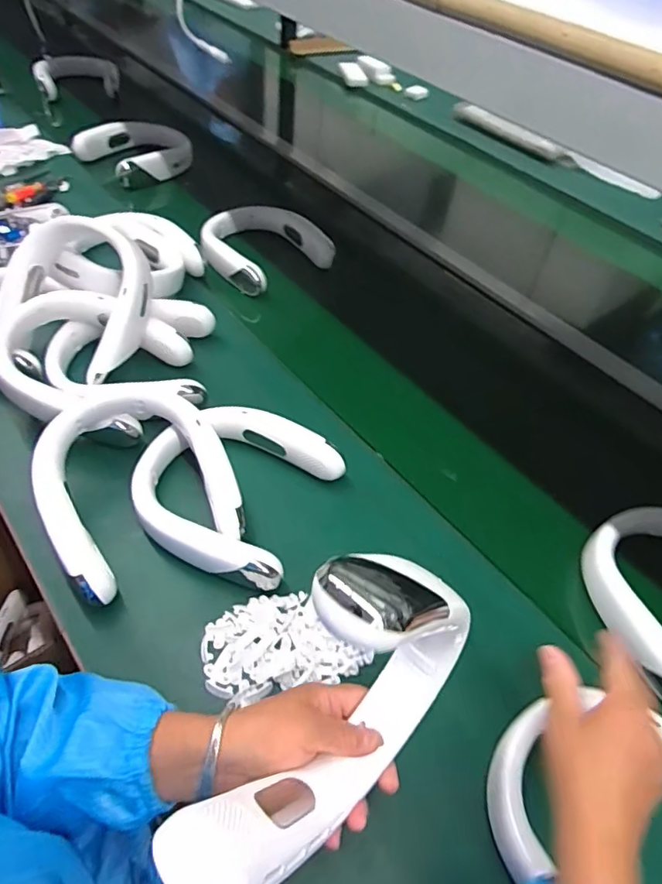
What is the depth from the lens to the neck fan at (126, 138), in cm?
105.5
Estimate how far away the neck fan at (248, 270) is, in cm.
94.8
